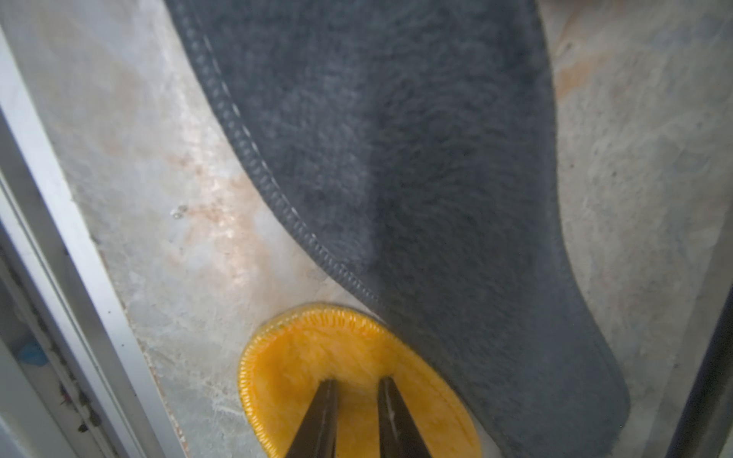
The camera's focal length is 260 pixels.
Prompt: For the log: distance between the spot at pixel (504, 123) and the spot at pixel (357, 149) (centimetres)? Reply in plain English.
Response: ~4.4 cm

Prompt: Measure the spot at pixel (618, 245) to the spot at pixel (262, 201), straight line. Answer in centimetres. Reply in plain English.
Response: roughly 13.8 cm

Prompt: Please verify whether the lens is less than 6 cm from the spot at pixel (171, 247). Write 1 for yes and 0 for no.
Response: 0

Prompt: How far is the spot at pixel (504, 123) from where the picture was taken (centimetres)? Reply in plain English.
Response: Maybe 7.5 cm.

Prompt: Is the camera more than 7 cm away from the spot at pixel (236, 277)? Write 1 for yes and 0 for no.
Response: 1

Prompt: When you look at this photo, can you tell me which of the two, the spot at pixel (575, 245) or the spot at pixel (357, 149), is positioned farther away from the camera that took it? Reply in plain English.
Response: Looks like the spot at pixel (575, 245).

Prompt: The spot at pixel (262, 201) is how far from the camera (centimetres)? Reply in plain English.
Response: The depth is 8.2 cm.

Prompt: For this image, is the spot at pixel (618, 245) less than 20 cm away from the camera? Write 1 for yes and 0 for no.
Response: 1

